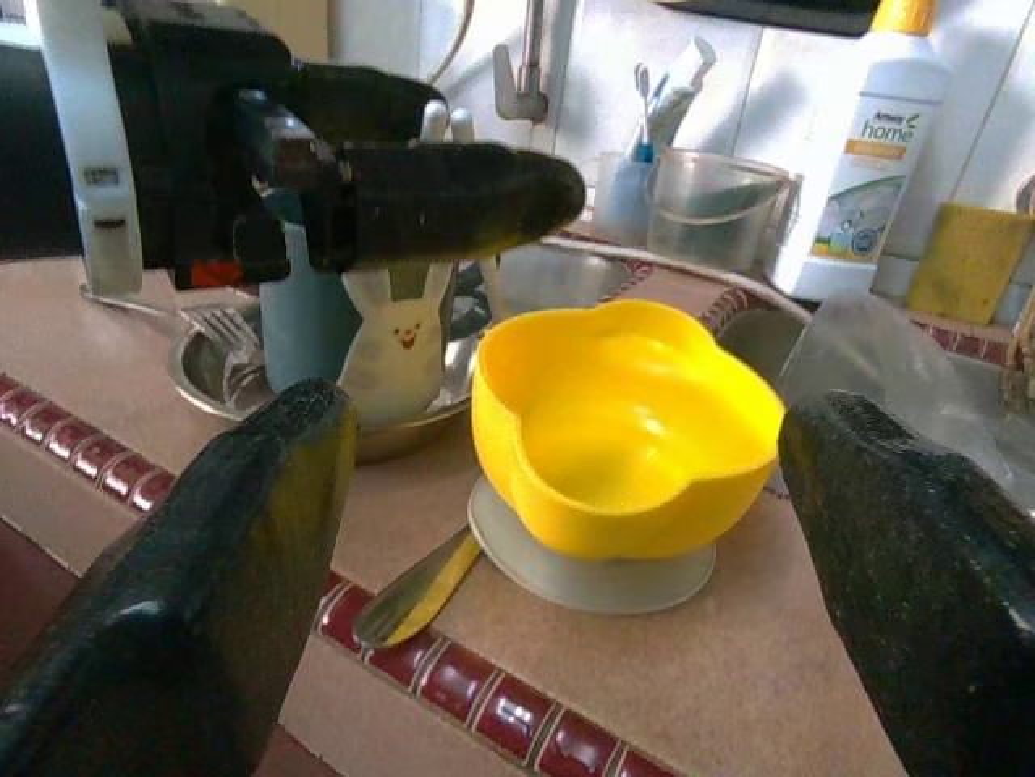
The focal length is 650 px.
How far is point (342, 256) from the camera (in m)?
0.132
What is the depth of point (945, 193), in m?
0.557
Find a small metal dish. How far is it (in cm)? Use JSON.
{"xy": [405, 426], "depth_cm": 26.0}
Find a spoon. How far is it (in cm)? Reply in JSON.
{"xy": [419, 588], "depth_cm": 21.9}
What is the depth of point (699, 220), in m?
0.550
